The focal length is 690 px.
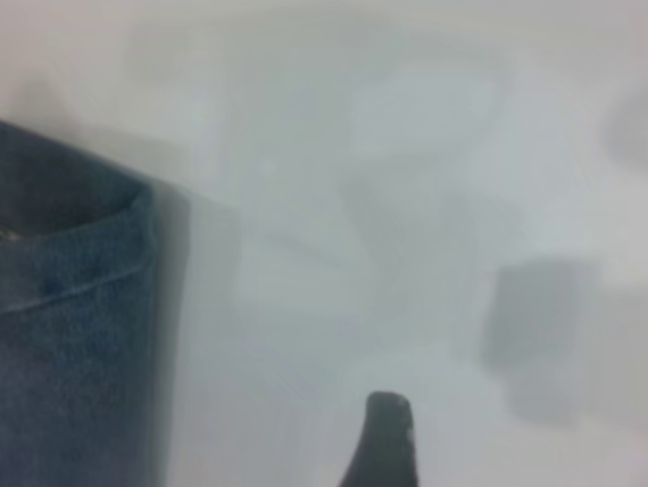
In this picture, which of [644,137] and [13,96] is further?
[13,96]

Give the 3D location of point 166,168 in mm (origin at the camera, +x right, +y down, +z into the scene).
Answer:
(-59, -28, 260)

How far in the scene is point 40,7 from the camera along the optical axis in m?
0.274

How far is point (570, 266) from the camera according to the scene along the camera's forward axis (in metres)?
0.215

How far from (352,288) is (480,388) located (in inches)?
2.11

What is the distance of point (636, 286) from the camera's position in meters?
0.210

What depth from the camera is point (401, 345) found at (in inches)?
9.20

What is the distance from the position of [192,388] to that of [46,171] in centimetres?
9.7

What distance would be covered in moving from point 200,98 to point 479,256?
0.114m

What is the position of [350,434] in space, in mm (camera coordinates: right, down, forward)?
(9, 67, 241)

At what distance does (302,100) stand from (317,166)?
0.077ft

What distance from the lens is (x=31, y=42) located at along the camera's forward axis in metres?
0.277

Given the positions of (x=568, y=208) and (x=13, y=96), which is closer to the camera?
(x=568, y=208)

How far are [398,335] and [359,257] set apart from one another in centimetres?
3.0

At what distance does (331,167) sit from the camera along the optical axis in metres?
0.243

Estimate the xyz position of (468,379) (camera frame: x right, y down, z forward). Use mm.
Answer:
(48, 45, 227)

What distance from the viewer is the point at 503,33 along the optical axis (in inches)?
8.58

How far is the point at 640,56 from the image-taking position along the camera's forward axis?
0.206 meters

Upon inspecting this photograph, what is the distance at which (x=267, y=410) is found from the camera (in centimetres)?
25.2
